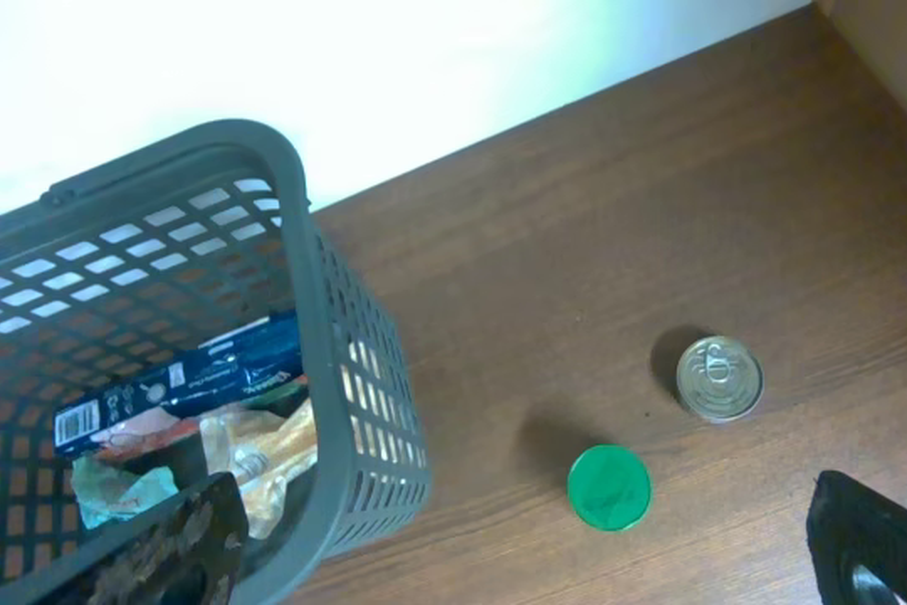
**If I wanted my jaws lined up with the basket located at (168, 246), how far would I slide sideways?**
Estimate: 29.1 cm to the left.

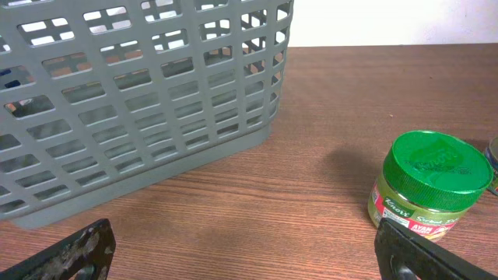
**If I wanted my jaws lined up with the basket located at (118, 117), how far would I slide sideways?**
Estimate: 11.1 cm to the left.

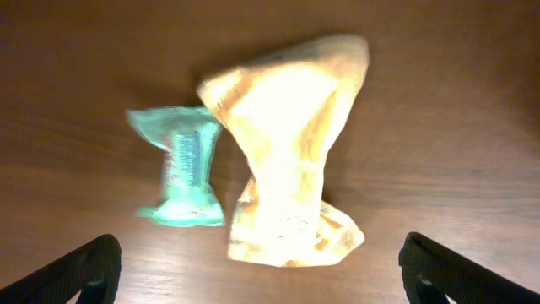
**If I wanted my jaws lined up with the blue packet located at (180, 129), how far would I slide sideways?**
Estimate: 7.9 cm to the left.

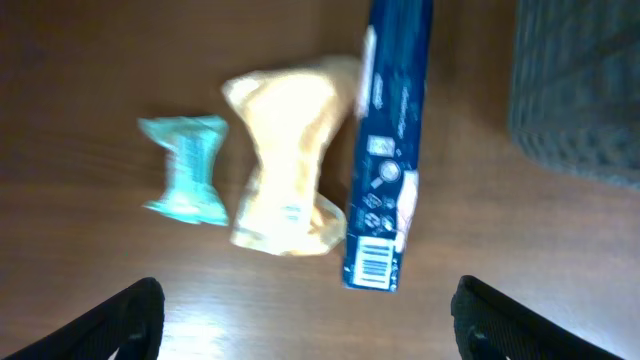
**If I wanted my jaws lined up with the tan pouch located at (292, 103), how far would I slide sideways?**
Estimate: 3.0 cm to the left.

